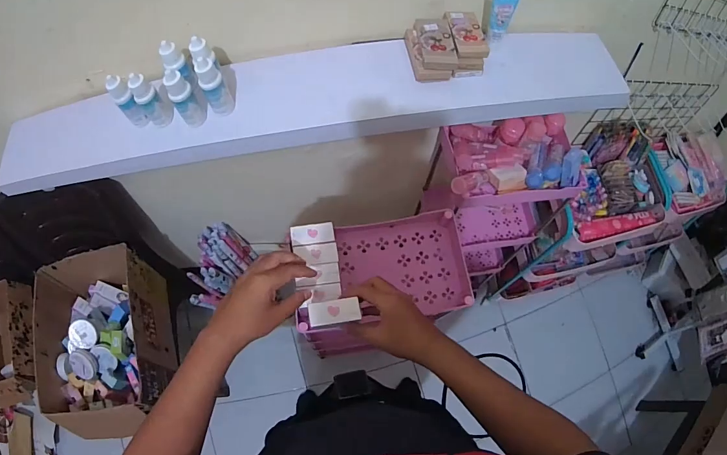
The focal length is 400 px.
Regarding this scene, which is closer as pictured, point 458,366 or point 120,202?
point 458,366

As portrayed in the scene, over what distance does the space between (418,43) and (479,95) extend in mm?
119

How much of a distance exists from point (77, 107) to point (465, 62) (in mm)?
650

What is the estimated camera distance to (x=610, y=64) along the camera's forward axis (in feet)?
1.96

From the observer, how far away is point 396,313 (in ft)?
1.66

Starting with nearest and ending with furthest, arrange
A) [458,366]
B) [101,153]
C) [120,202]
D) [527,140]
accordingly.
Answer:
[458,366] → [101,153] → [527,140] → [120,202]

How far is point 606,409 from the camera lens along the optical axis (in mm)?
1310

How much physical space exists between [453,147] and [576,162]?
257 mm

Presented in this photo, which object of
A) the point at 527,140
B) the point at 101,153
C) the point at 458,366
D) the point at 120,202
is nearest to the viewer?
the point at 458,366

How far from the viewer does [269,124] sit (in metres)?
0.54

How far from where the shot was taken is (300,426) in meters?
0.51

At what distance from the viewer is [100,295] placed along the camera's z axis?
2.990ft

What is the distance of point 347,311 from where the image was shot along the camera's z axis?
51.4cm

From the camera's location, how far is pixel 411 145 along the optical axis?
0.88m

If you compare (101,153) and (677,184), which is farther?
(677,184)

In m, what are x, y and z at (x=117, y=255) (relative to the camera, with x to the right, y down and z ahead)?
(-0.687, 0.098, 0.969)

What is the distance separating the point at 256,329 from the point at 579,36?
2.450 ft

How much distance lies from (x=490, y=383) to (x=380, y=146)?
583 mm

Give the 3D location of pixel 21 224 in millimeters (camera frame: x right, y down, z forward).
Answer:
(-962, 30, 822)

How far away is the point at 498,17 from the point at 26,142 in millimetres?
850

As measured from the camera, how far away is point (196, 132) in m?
0.54

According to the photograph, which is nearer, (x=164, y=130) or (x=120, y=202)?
(x=164, y=130)

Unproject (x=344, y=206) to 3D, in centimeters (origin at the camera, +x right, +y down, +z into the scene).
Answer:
(-5.1, -5.9, 110.5)
